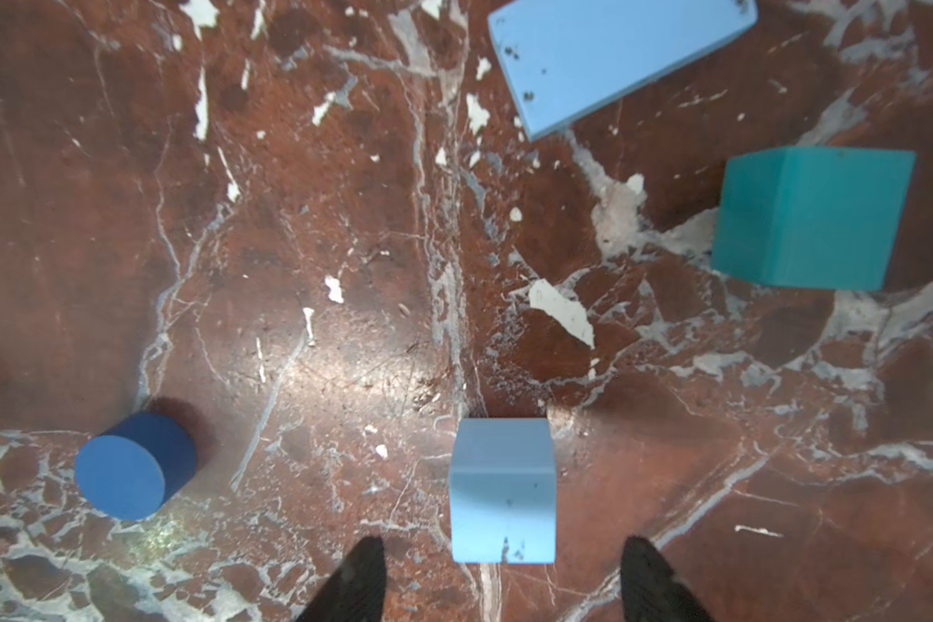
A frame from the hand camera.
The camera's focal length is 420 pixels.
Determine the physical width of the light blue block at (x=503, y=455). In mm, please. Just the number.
30
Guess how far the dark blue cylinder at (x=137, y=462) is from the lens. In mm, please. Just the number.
137
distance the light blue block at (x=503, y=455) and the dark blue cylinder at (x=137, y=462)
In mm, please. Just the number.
119
